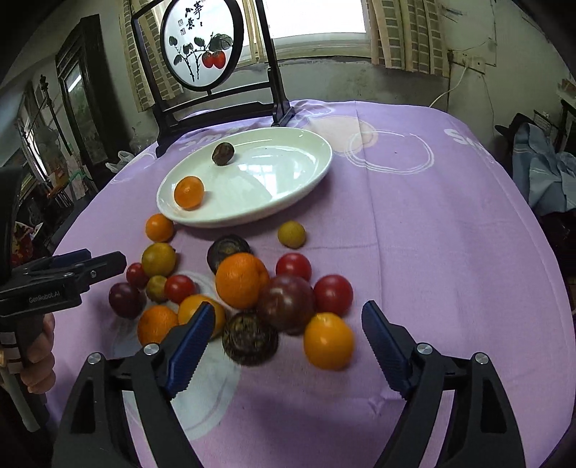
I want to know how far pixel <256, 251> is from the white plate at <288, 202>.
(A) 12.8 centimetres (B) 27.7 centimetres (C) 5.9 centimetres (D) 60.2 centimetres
C
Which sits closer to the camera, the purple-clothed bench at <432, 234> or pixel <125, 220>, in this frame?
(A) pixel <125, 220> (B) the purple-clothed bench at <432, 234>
B
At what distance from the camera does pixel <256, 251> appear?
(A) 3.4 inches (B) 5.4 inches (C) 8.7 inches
C
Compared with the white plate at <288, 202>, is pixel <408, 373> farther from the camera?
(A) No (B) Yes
A
